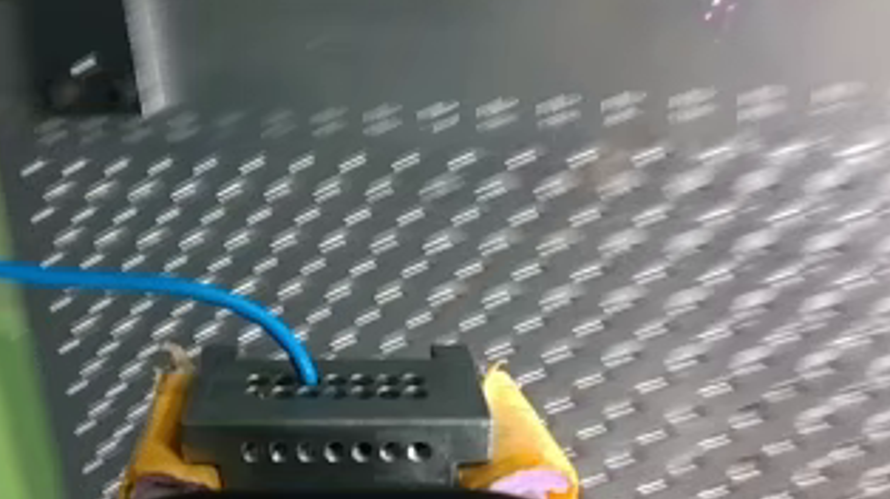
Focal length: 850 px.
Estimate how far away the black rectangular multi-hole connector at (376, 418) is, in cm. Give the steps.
Actual size ≈ 3.9 cm
Edges: (185, 418), (488, 418)
Apparent size = 488 − 185 = 303 px
Depth = focal length × actual size ÷ apparent size = 850 × 3.9 ÷ 303 = 10.9 cm
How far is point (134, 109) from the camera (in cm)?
32.6
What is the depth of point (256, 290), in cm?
33.8
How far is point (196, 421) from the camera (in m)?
0.11
